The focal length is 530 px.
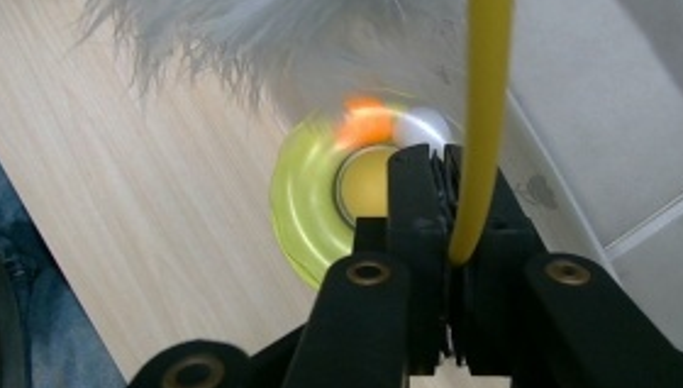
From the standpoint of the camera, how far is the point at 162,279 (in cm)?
41.8

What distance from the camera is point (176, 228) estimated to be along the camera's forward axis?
0.419 metres

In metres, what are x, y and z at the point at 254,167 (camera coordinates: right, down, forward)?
(-0.066, -0.022, 0.420)

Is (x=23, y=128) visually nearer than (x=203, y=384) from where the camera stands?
No

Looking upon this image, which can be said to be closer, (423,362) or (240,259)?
(423,362)

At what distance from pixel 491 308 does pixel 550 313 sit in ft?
0.056

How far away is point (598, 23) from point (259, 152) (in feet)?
0.992

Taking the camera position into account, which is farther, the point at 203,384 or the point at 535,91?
the point at 535,91

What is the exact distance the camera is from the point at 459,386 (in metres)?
0.420

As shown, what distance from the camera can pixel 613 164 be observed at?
1.380ft

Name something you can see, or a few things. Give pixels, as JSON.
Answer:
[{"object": "yellow wire", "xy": [489, 47]}]

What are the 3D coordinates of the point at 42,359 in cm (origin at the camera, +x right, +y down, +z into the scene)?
(-22.6, 12.6, 43.5)

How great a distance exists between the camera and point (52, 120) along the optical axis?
0.419m

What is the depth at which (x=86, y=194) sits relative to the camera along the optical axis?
16.49 inches

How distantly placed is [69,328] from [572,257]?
0.458 meters

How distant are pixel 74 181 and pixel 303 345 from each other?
408 millimetres

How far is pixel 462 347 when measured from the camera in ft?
0.280

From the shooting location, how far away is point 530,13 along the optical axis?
0.421 m
